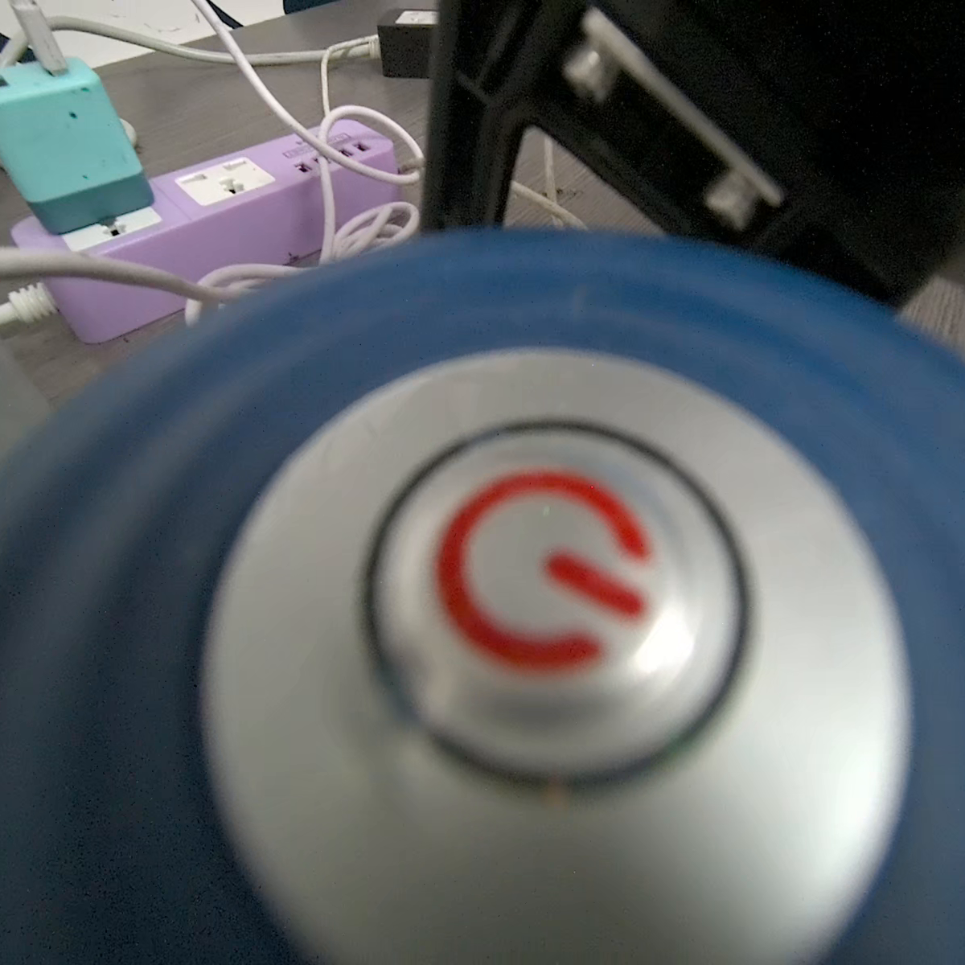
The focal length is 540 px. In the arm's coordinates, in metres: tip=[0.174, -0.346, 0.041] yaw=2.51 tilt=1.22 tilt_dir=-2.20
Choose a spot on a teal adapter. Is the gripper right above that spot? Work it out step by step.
Teal adapter: at (48, 118)
Where the gripper would land: (510, 814)
Offset right in the picture ≈ -0.162 m
Offset up in the picture ≈ 0.183 m
Picture right, in the arm's axes = (cos(yaw), sin(yaw)) = (cos(2.51), sin(2.51)) = (-0.807, 0.590)
Picture up, in the arm's axes = (-sin(yaw), cos(yaw)) = (-0.590, -0.807)
Move = offset right · picture right + offset up · picture up = -0.162 · (-0.807, 0.590) + 0.183 · (-0.590, -0.807) = (0.023, -0.243) m
Target = tip + move = (0.174, -0.346) + (0.023, -0.243) = (0.197, -0.589) m
Distance to move = √(0.023² + (-0.243)²) = 0.244 m
Lined up (within 0.02 m)? 0.244 ≥ 0.02, so no
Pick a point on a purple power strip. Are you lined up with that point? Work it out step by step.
Purple power strip: at (236, 209)
Where the gripper would land: (510, 814)
Offset right in the picture ≈ -0.116 m
Offset up in the picture ≈ 0.200 m
Picture right, in the arm's axes = (cos(yaw), sin(yaw)) = (cos(2.51), sin(2.51)) = (-0.807, 0.590)
Picture up, in the arm's axes = (-sin(yaw), cos(yaw)) = (-0.590, -0.807)
Move = offset right · picture right + offset up · picture up = -0.116 · (-0.807, 0.590) + 0.200 · (-0.590, -0.807) = (-0.024, -0.230) m
Target = tip + move = (0.174, -0.346) + (-0.024, -0.230) = (0.150, -0.576) m
Distance to move = √((-0.024)² + (-0.230)²) = 0.231 m
Lined up (within 0.02 m)? 0.231 ≥ 0.02, so no
